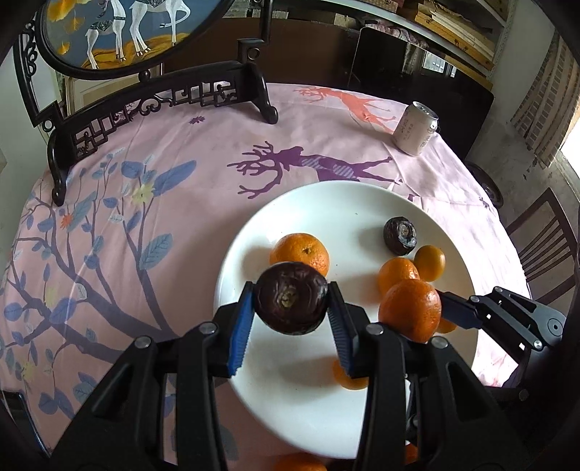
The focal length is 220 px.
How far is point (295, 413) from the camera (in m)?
0.12
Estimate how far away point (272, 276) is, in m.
0.11
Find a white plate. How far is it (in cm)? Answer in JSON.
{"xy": [285, 381], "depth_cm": 13.9}
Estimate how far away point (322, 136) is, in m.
0.33
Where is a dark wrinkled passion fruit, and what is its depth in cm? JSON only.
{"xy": [290, 291], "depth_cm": 11.0}
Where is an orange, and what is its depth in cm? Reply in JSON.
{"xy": [409, 308], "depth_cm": 10.8}
